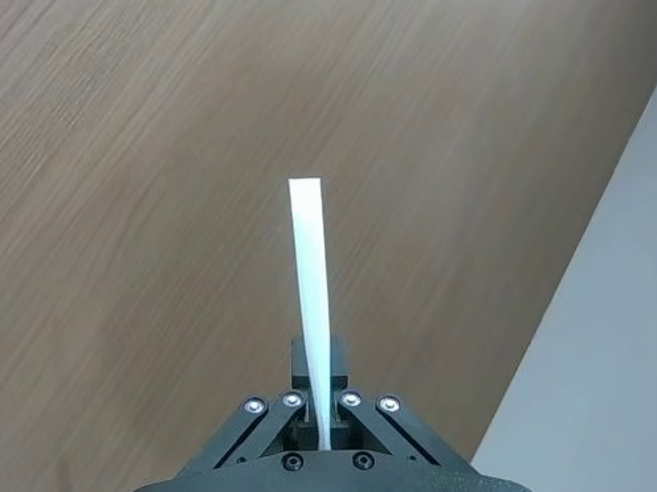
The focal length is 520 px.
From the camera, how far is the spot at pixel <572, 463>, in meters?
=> Around 0.676 m.
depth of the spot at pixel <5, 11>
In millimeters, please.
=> Around 241 mm.
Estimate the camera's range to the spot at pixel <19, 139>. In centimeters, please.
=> Around 26.1 cm.
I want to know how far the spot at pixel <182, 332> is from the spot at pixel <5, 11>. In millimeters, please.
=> Around 224 mm.
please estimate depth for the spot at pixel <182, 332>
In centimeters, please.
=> Around 36.8 cm.
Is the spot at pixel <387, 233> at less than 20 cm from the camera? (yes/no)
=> No.
